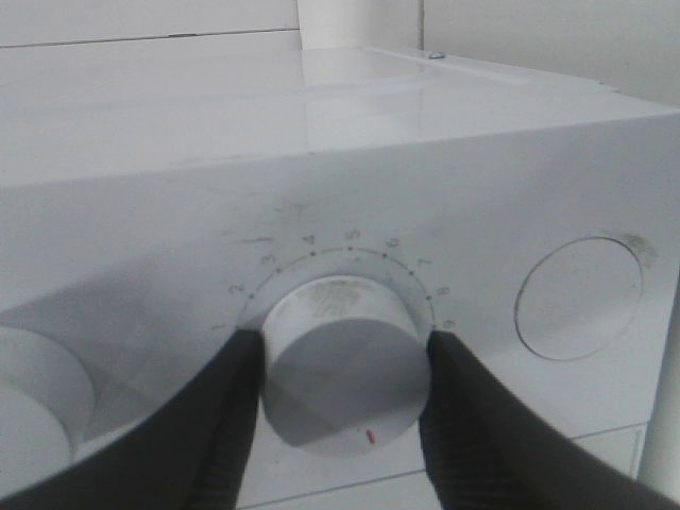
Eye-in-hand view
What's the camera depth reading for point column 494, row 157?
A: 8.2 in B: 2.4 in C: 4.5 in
C: 4.5 in
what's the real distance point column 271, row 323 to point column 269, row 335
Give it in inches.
0.1 in.
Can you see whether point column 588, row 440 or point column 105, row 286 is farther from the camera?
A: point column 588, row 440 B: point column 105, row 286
A: point column 588, row 440
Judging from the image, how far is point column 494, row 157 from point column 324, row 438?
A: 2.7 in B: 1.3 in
A: 2.7 in
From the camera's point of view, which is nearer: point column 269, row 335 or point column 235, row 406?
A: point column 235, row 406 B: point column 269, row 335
A: point column 235, row 406
